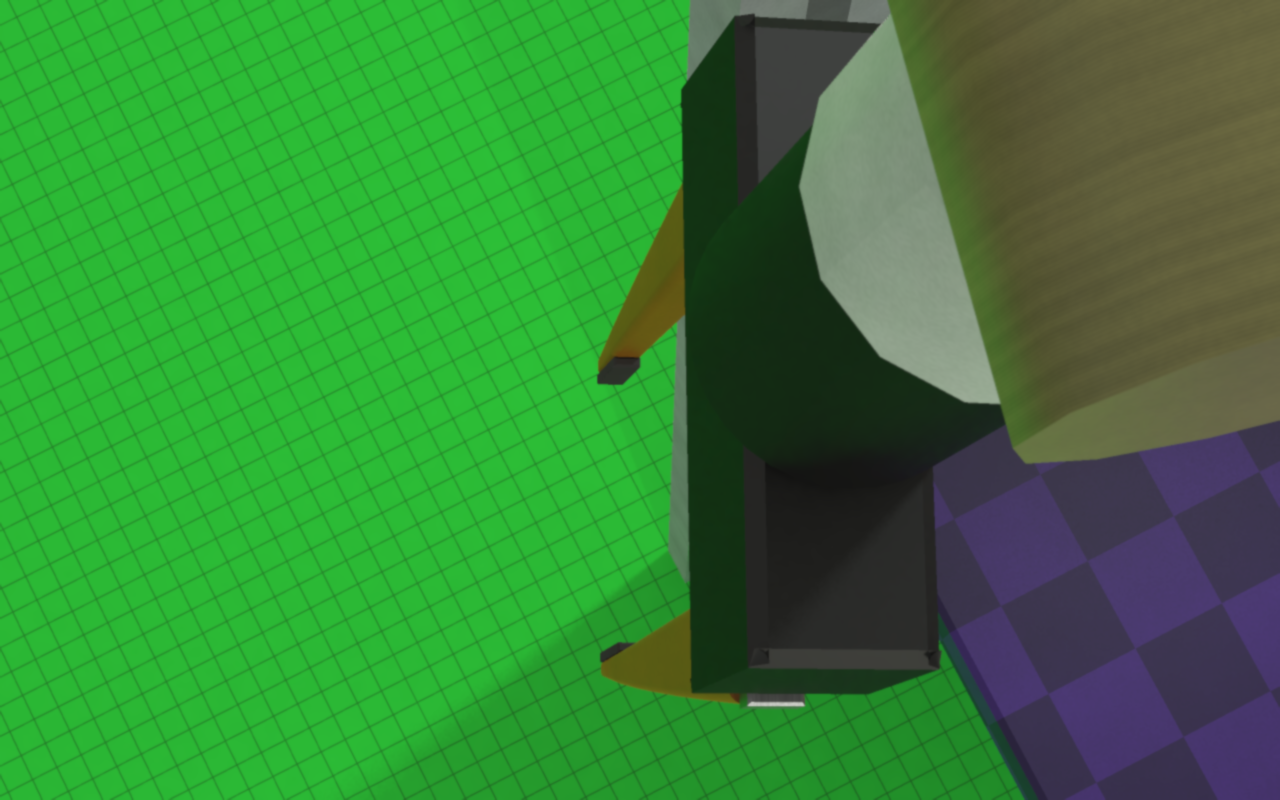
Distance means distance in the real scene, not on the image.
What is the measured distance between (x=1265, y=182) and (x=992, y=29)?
30mm

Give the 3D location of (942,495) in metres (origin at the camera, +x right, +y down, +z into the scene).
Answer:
(0.082, 0.026, 0.783)

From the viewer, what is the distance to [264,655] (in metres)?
1.55

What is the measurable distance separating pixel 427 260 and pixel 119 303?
17.0 centimetres

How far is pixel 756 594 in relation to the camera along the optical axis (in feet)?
1.32

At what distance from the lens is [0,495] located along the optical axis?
1564 millimetres

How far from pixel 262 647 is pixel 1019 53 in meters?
1.33

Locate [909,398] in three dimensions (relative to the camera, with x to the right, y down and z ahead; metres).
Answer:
(0.033, 0.000, 0.350)

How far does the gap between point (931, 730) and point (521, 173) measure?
378 millimetres

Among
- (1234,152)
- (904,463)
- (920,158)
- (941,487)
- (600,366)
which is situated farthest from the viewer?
(941,487)

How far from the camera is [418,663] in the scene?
1547 millimetres

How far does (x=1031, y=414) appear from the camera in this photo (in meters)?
0.26

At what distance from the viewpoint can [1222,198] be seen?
0.24 meters

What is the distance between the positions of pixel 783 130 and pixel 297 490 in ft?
3.83

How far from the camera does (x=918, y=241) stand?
306 millimetres

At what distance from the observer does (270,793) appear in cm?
153.5

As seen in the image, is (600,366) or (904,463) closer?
(904,463)

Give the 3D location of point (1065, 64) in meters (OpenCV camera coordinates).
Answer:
(0.037, -0.029, 0.251)

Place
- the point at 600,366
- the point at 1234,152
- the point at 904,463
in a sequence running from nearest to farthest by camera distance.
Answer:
the point at 1234,152, the point at 904,463, the point at 600,366

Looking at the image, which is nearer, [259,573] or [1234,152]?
[1234,152]

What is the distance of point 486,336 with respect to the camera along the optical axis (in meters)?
1.58

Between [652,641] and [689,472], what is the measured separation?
2.97 inches
